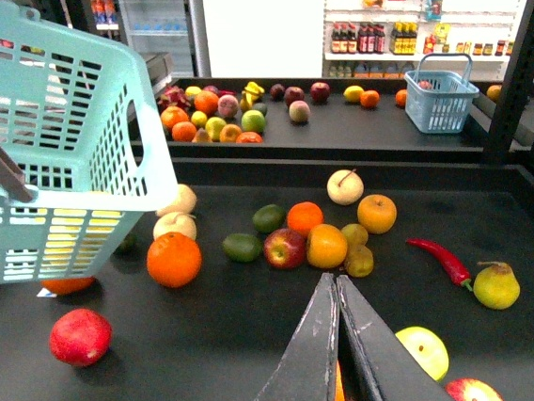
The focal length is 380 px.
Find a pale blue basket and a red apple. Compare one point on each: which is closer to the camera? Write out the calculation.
Pale blue basket: at (70, 82), depth ≈ 48.3 cm
Red apple: at (285, 244), depth ≈ 69.8 cm
Depths: 48.3 < 69.8
Answer: pale blue basket
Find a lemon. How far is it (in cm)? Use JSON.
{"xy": [353, 91], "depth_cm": 165.7}
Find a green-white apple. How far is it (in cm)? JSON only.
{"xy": [425, 345], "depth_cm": 50.5}
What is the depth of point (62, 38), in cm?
44.3
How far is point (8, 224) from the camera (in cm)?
31.7
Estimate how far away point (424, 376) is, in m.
0.065
